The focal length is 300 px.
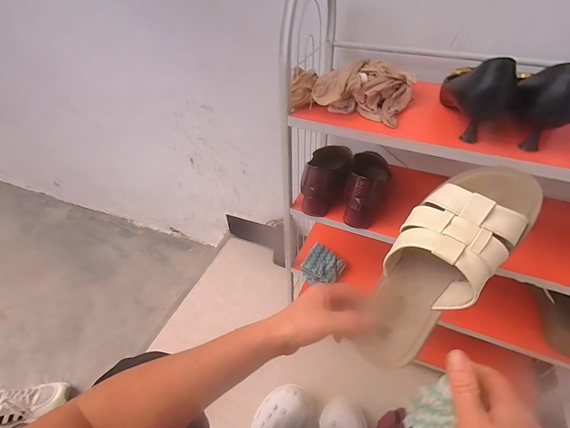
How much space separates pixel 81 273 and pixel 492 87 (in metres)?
1.507

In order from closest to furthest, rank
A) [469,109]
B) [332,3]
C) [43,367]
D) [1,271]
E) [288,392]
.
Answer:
[469,109] → [332,3] → [288,392] → [43,367] → [1,271]

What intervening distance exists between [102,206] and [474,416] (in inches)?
65.08

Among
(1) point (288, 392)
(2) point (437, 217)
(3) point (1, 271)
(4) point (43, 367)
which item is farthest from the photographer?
(3) point (1, 271)

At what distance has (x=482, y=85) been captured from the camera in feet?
1.161

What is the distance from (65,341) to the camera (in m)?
1.056

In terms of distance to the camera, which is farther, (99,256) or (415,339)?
(99,256)

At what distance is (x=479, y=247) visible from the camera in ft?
0.903

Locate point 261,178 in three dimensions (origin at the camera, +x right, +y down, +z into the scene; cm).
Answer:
(-7.4, -11.3, 94.6)

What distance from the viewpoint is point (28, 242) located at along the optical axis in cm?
133.3

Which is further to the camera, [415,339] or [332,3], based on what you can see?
[332,3]

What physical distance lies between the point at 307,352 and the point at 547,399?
540mm

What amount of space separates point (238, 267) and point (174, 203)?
0.416 m

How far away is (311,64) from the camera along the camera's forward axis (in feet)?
1.723

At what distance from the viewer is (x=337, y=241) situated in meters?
0.822

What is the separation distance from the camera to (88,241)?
1391 millimetres

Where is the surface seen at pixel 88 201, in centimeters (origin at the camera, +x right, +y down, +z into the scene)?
(-97.4, -6.3, 149.3)

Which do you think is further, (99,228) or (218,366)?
(99,228)

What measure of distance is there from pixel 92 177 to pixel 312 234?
3.976ft

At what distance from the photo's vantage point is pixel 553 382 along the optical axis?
2.168ft

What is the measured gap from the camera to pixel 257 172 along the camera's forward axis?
3.099 ft

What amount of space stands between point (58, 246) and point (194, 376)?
1.401 meters

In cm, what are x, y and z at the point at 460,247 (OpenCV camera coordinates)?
(16.0, 3.0, 27.4)
